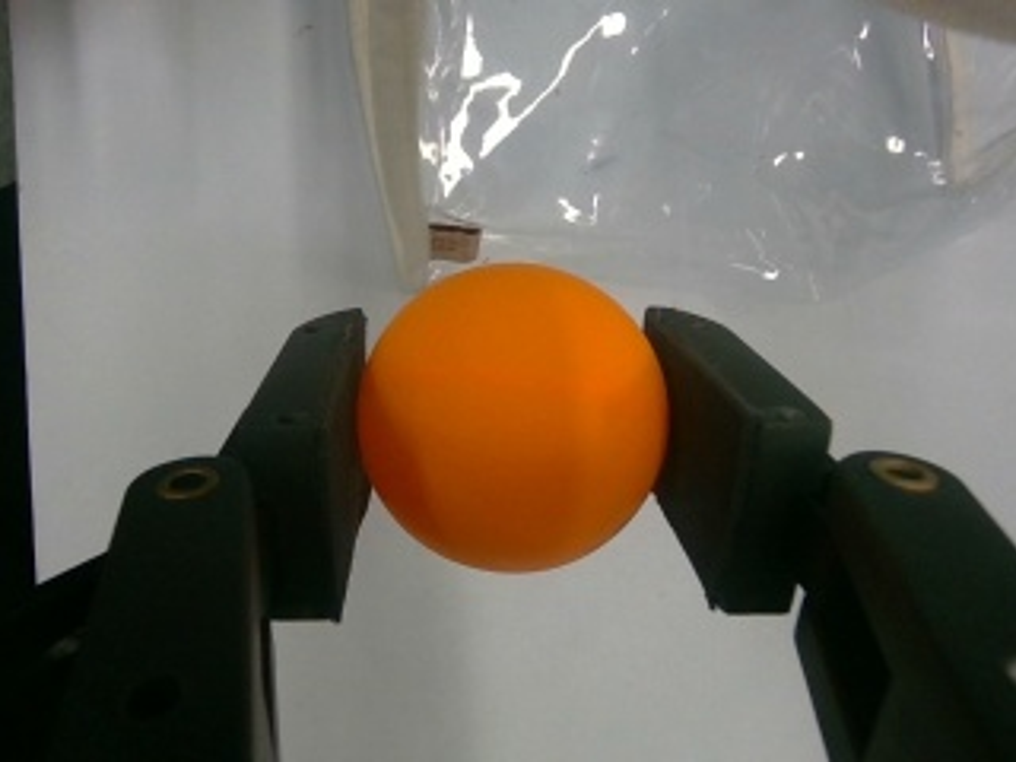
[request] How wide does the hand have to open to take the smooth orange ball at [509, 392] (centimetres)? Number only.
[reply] 4.2
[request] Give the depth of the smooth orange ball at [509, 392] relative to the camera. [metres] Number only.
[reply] 0.090
